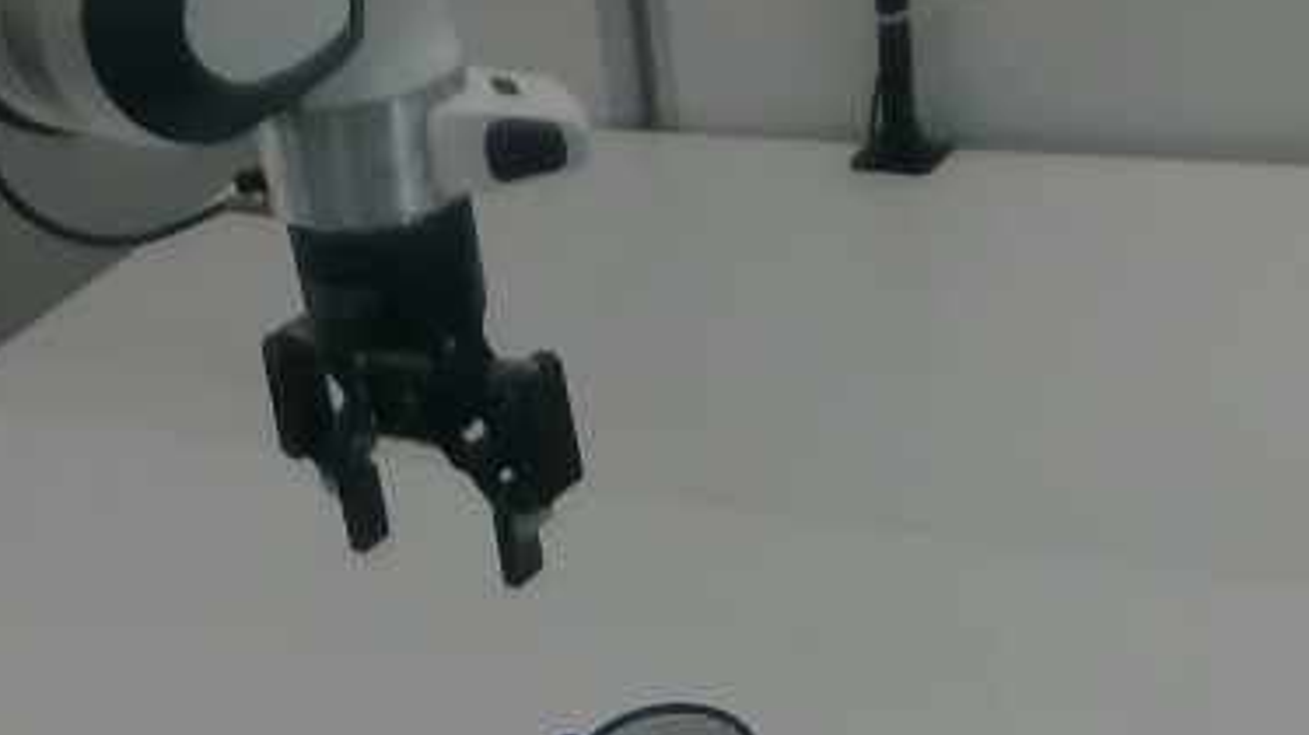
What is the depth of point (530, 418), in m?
0.85
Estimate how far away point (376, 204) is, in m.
0.81
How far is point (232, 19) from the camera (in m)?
0.71
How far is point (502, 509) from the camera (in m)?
0.88
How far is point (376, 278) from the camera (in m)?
0.83
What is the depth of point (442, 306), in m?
0.84
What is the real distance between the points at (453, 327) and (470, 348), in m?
0.01
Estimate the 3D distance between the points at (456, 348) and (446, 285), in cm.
2.7
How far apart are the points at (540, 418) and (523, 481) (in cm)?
2.9
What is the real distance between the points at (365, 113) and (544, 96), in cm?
7.6
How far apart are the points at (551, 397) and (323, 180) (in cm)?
12.7
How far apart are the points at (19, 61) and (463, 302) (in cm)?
20.1
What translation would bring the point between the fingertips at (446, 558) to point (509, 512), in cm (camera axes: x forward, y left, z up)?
-4.7, -3.0, 1.8
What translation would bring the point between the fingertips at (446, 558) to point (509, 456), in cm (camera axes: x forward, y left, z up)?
-4.2, -2.9, 4.2
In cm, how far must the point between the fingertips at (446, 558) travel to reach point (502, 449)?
6.8
